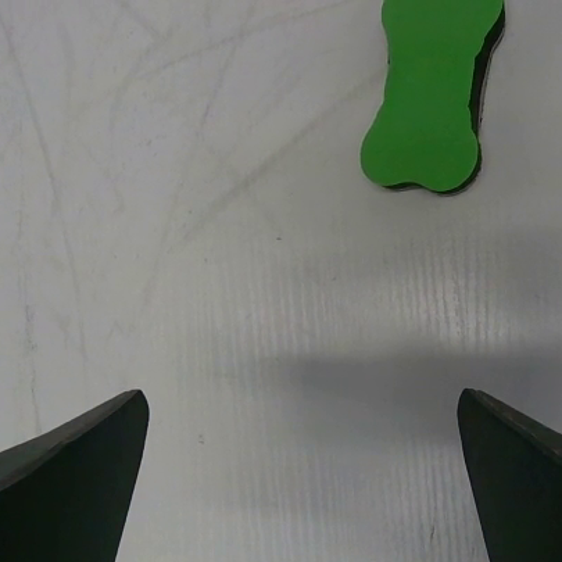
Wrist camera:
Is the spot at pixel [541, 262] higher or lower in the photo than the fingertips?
The spot at pixel [541, 262] is higher in the photo.
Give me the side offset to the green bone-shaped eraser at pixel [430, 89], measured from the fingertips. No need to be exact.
Approximately 4 cm right.
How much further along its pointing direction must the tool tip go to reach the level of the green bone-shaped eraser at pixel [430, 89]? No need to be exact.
About 10 cm, forward only.
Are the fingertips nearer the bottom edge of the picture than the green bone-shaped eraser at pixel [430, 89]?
Yes.
